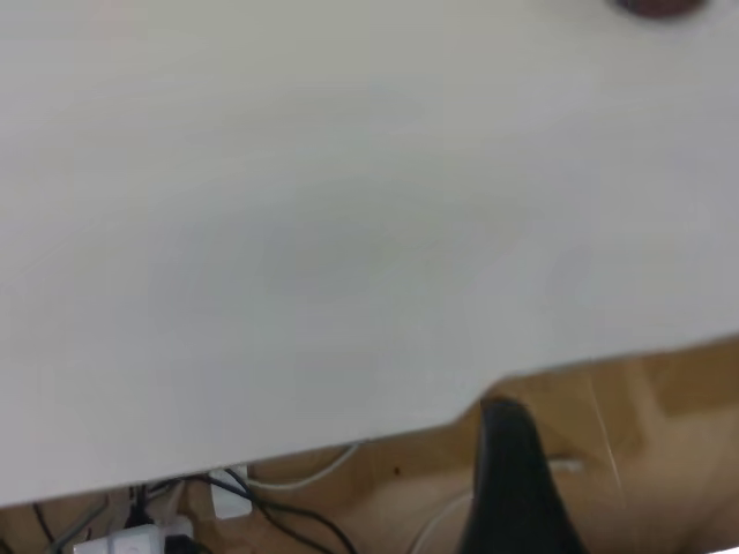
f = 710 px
Q1. From where this photo was taken, how far away is the spot at pixel [427, 275]? A rough figure will do. Say it as you would aloud.
A1. forty-nine centimetres

Q2. From where this photo was taken, how far away is the spot at pixel [12, 67]? A rough figure will do. Say it as you would aloud.
A2. fifty-four centimetres

Q3. From where this photo was taken, how far away is the spot at pixel [134, 51]? A rough figure will do. Say it as you would aloud.
A3. fifty-four centimetres

Q4. From where this photo was taken, how far away is the spot at pixel [112, 506]? A rough figure will do. Say it as you would aloud.
A4. one hundred thirty-seven centimetres

Q5. From where this photo was taken, how far away is the spot at pixel [374, 291]? A rough figure will do. Say it as you would aloud.
A5. forty-nine centimetres

